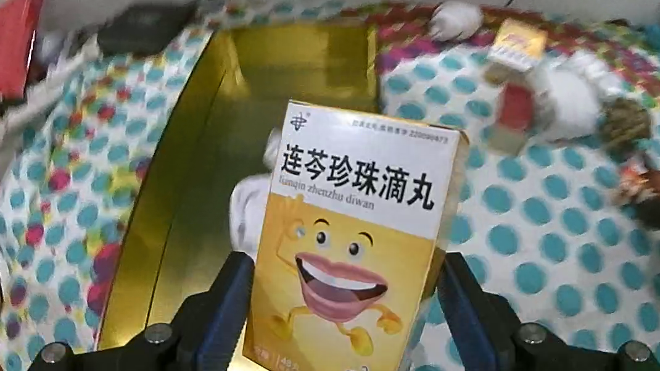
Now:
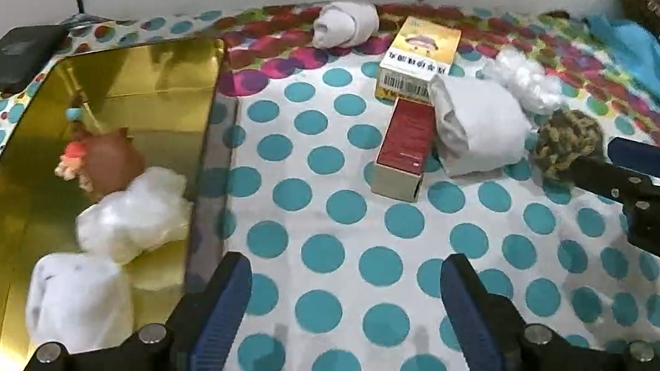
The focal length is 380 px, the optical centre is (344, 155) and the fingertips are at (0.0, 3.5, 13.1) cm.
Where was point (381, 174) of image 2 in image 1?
[494, 135]
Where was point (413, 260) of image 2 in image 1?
[518, 198]
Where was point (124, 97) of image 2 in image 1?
[282, 68]
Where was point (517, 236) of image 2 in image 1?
[589, 188]
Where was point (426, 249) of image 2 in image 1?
[527, 191]
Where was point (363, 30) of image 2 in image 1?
[469, 27]
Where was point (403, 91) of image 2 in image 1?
[506, 77]
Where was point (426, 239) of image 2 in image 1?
[527, 183]
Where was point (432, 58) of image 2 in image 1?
[526, 53]
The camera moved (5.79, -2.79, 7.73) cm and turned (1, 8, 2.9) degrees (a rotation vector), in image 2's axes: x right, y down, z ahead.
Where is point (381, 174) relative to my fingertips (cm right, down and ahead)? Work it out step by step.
In image 1: (494, 135)
Lens distortion: too large to triangulate
Depth ≈ 21.8 cm
Right of the camera = (x - centre x) · depth / focal length = (381 - 344) · 21.8 / 380 = 2.1 cm
Down from the camera = (y - centre y) · depth / focal length = (174 - 155) · 21.8 / 380 = 1.1 cm
From the fingertips = (right, down, depth) - fingertips = (2.1, 1.1, 21.8) - (0.0, 3.5, 13.1) = (2.1, -2.4, 8.7) cm
Would closing now pinch that exact spot? no
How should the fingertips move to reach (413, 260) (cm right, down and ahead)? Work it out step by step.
In image 1: (518, 198)
Lens distortion: significant, but it mostly cancels in the depth
With the camera's turn undone = (518, 198) rotated by (-1, -8, -2.9) degrees = (460, 195)
Parallax in y = 195 - 260 = -65 px
Pixels from centre = 195 - 155 = 40 px
Depth = (focal length · move down - pixels from centre · move ahead) / parallax = (380 · (-2.79) - 40 · 7.73) / (-65) = (-1060.2 - 309.2) / (-65) = -1369.4 / (-65) = 21.1 cm
Right of the camera ≈ 4.0 cm
Down from the camera ≈ 6.0 cm
From the fingertips = (right, down, depth) - fingertips = (4.0, 6.0, 21.1) - (0.0, 3.5, 13.1) = (4.0, 2.5, 8.0) cm
Would closing now pinch that exact spot? no
